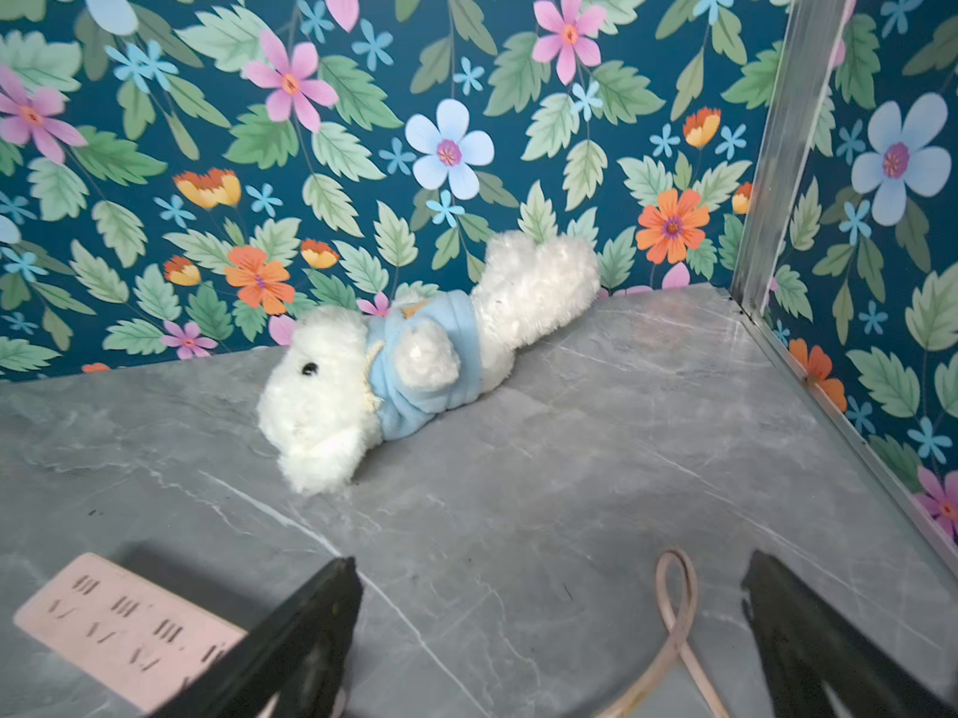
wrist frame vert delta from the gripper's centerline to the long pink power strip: Down: 0.17 m
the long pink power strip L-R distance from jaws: Left: 0.27 m
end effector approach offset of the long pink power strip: 0.09 m
